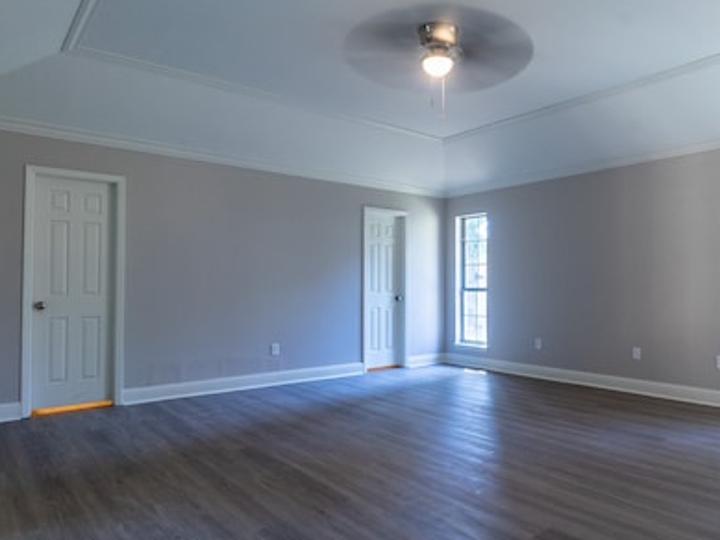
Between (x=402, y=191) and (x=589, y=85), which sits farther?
(x=402, y=191)

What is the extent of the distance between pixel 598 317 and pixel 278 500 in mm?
4127

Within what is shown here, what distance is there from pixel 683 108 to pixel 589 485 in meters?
3.37

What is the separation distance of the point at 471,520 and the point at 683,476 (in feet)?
4.69

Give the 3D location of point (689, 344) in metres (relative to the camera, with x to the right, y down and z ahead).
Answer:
(3.20, 0.73, 4.76)

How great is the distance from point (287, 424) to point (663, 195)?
4180 millimetres

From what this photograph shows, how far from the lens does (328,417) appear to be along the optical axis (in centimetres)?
462

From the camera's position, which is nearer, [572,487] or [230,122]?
[572,487]

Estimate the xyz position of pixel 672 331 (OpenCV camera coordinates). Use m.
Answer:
(3.11, 0.62, 4.89)

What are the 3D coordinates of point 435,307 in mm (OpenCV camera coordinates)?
(1109, 543, 7474)

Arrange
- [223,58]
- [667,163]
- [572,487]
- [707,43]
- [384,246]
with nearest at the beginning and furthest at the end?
[572,487] < [707,43] < [223,58] < [667,163] < [384,246]

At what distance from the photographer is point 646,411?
4.40m

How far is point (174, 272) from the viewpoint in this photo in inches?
218

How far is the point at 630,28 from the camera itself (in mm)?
3324

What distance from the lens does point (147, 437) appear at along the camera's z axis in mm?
4185

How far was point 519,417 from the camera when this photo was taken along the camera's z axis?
4.38m

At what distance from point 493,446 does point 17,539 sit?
2.65m

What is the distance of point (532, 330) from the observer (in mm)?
6297

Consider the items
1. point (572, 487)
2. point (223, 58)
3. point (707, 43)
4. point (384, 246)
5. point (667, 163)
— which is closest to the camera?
point (572, 487)

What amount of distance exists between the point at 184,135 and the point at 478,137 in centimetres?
302

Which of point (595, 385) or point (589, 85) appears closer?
point (589, 85)

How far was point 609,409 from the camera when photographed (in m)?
4.52

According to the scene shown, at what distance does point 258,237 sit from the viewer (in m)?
6.03
